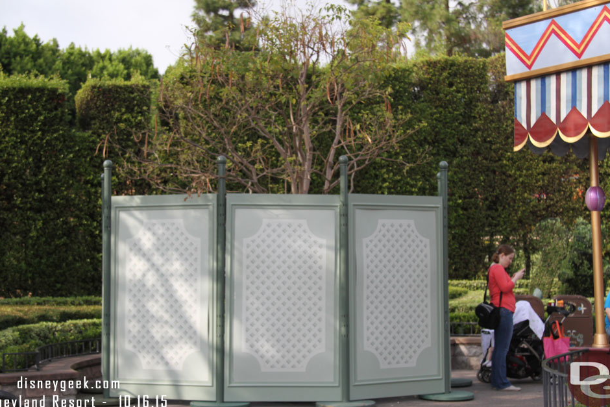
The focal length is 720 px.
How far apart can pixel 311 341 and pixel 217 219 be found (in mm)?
1495

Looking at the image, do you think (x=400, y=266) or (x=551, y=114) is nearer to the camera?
(x=551, y=114)

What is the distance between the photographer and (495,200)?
656 inches

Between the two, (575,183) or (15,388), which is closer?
(15,388)

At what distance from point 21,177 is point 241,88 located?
5002mm

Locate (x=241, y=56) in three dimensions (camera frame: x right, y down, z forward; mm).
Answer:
(-1058, -2451, 12060)

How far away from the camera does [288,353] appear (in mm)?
6977

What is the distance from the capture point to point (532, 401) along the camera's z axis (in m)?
7.49

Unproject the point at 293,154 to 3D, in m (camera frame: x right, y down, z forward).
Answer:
(-0.21, -0.93, 13.62)

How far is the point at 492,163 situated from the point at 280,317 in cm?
1075

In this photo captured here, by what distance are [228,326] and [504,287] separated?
3.11 metres

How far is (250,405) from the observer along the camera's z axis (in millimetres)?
7061

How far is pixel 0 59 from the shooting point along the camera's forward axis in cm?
2696

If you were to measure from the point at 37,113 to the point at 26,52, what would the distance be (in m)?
15.3

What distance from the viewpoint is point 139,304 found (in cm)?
721

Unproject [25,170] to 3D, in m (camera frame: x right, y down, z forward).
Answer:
(-5.43, -0.64, 13.99)

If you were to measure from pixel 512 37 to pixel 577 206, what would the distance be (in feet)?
35.5

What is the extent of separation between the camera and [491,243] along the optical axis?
641 inches

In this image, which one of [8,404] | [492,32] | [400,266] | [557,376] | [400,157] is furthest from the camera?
[492,32]

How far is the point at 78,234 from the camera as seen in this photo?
14.3 metres

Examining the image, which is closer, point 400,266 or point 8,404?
point 8,404

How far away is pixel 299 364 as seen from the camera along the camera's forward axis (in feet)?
22.9

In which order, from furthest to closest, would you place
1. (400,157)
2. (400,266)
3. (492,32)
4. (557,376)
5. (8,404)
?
(492,32), (400,157), (400,266), (8,404), (557,376)
